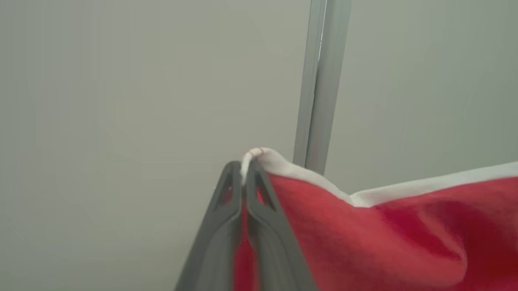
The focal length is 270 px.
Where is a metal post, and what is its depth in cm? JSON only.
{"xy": [326, 50], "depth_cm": 43.4}
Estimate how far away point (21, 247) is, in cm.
35.5
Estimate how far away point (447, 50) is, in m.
0.47
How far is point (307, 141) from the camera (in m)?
0.48
